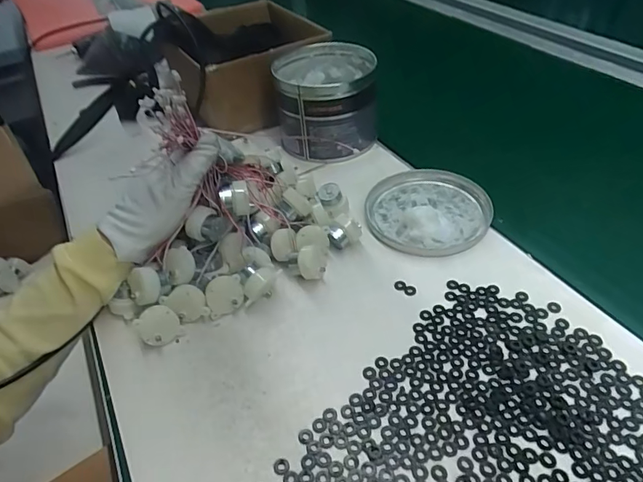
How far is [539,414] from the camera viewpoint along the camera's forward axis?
1.071 feet

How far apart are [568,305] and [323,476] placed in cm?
24.8

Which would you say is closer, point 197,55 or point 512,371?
point 512,371

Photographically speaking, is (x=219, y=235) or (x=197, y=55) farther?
(x=197, y=55)

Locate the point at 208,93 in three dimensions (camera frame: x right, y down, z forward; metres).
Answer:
(-0.143, -0.186, 0.581)

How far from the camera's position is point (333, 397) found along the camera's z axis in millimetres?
347

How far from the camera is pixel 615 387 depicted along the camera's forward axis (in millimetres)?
337

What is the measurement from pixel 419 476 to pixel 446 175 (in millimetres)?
331

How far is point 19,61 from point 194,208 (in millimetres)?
1149

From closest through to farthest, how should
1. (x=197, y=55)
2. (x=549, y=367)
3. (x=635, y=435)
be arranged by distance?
(x=635, y=435) < (x=549, y=367) < (x=197, y=55)

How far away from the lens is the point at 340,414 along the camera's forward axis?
1.108 ft

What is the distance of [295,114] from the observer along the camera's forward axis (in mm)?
541

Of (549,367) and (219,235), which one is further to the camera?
(219,235)

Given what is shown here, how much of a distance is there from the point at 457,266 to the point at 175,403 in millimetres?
272

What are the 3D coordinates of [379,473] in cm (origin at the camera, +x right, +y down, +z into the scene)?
(3.9, 15.5, 30.6)

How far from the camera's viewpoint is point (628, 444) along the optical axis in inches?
12.14

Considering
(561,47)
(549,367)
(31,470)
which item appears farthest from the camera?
(561,47)

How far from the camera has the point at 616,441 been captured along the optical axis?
31.0 centimetres

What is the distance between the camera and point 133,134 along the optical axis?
685 millimetres

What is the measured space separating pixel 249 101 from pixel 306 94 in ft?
0.289

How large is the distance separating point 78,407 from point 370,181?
421 mm

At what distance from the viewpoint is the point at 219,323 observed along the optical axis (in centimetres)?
40.7

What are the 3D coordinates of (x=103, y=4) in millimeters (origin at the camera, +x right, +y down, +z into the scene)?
(-370, -402, 783)
